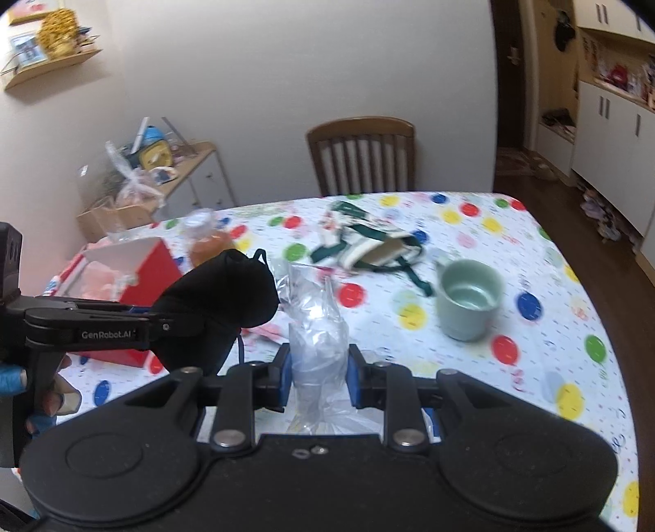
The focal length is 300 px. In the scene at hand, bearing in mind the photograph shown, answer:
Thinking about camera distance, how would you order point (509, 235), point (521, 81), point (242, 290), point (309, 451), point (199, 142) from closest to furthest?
point (309, 451) < point (242, 290) < point (509, 235) < point (199, 142) < point (521, 81)

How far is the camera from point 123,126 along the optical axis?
1034 mm

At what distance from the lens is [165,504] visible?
35mm

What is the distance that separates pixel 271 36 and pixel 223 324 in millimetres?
1206

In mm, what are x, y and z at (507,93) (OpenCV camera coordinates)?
(1789, -1765, 2106)

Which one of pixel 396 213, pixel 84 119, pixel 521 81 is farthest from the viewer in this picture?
pixel 521 81

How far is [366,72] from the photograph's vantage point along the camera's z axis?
3.301 ft

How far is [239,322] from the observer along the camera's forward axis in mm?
250

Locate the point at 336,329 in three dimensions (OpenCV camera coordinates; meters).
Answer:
(0.007, 0.023, 0.136)

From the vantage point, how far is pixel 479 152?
117.3 cm

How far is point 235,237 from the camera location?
0.64 meters

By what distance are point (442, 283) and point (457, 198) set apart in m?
0.34

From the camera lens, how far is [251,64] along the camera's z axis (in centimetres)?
100.2

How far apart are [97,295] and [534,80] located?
3.36 meters

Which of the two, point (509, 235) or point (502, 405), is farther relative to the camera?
point (509, 235)

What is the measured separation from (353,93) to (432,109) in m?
0.34

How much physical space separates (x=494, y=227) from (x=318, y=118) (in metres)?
0.93

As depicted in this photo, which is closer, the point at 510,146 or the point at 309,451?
the point at 309,451

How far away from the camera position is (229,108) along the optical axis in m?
1.13

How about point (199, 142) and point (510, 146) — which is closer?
point (199, 142)

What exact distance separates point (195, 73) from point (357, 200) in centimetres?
100.6

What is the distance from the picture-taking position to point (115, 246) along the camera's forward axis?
1.736 feet

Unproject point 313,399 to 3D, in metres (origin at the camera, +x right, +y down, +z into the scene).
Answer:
(-0.003, 0.053, 0.128)
